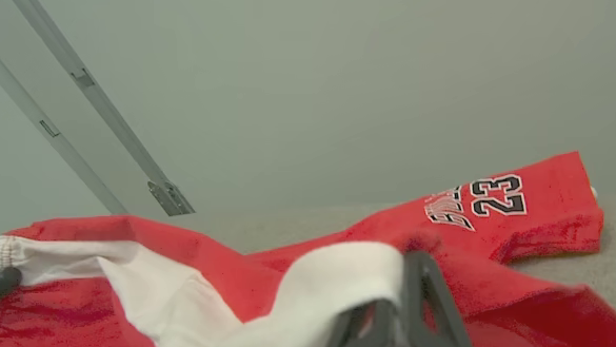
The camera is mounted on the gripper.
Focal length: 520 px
Estimate how far the surface at (113,140) lies from the surface at (179,200) in the physical scene. Use a full sentence.
A straight line from the surface at (179,200) to the surface at (113,140) would be 172 millimetres long.

What's the distance to the surface at (179,200) from the camera position? Use a full sentence.
The distance between the lens and the surface at (179,200) is 1132 millimetres.

depth check: the surface at (138,199) vs the surface at (551,57), which is farther
Use a full sentence.
Checking the surface at (138,199) against the surface at (551,57), the farther from the camera turns out to be the surface at (138,199).

